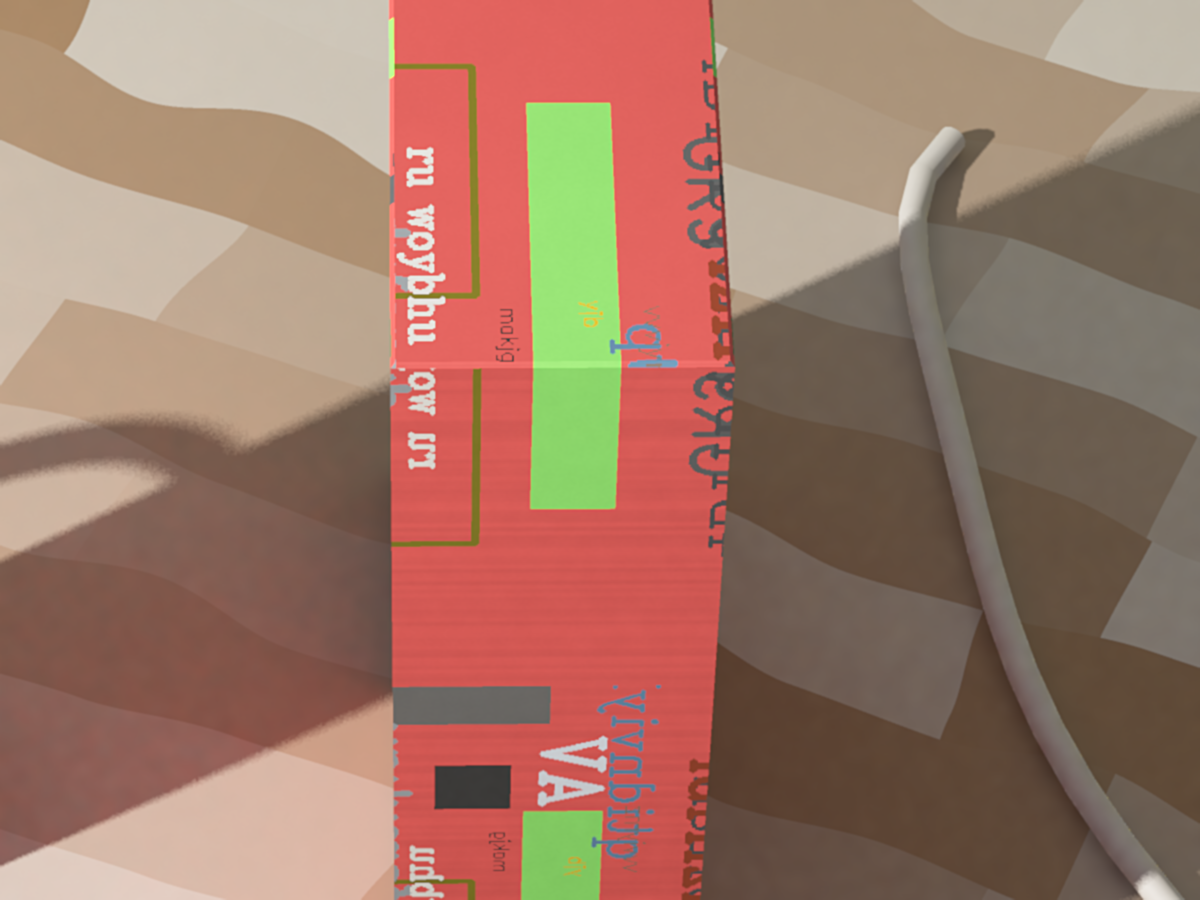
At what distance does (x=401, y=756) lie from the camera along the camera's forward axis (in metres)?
0.984

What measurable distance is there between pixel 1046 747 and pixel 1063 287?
0.448ft

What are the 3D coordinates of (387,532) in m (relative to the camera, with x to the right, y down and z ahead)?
(-0.046, 0.018, 1.154)

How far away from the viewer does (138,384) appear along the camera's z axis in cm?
118.0

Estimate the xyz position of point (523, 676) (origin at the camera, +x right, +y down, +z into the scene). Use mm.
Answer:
(-14, 41, 968)

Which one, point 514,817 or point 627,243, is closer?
point 627,243

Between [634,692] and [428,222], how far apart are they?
102 millimetres

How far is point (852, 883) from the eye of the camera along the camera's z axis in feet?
3.591

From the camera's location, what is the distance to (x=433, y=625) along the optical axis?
956mm

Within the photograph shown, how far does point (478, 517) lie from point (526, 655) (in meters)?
0.040

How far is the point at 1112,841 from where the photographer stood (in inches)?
43.16

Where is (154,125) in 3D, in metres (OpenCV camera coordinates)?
(-0.103, -0.075, 1.233)

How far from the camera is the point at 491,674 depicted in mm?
967

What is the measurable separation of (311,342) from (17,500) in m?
0.078

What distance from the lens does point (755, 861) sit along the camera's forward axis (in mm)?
1098

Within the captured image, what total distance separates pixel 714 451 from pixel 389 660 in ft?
0.729

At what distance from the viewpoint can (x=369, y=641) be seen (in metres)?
1.134

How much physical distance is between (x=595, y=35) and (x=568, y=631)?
0.107m

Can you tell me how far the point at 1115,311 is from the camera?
120.2cm
